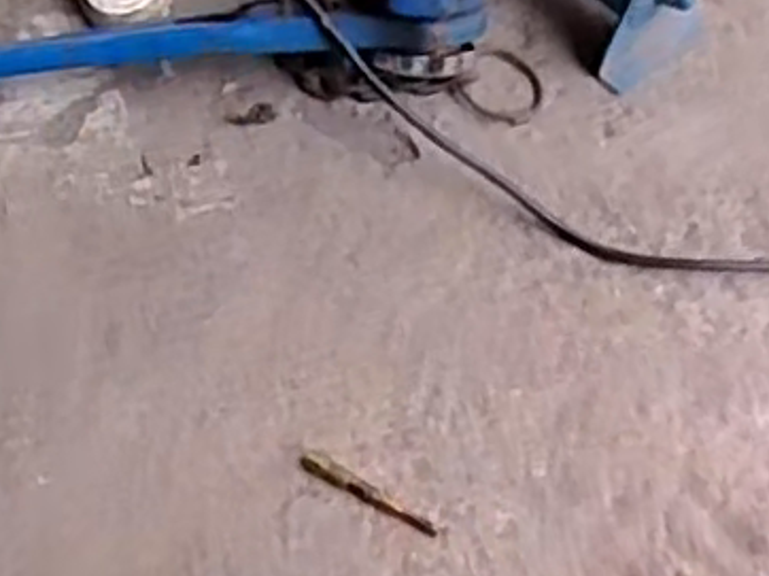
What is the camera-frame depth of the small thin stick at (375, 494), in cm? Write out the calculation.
Opposite edges: (300, 455), (439, 532)
Actual size across the line of sight ≈ 8.6 cm
Apparent size = √((439 - 300)² + (532 - 455)²) = 159 px
Focal length ≈ 1280 px
Distance = focal length · actual size / apparent size = 1280 · 8.6 / 159 = 69.2 cm
